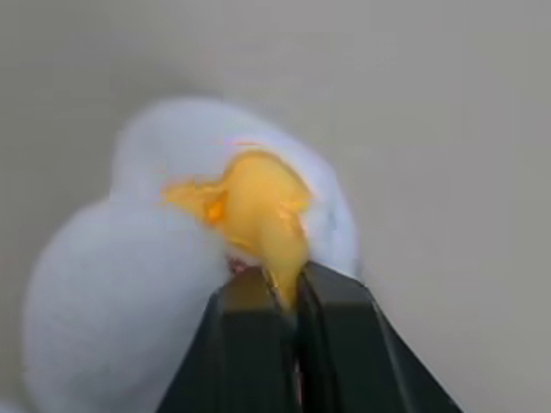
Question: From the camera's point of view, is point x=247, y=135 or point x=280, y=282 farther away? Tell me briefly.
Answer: Point x=247, y=135 sits farther back.

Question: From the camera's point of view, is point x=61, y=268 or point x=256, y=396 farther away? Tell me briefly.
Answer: Point x=61, y=268 sits farther back.

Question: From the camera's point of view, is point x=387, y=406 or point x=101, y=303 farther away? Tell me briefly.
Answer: Point x=101, y=303 sits farther back.

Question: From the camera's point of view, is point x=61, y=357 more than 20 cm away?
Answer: no

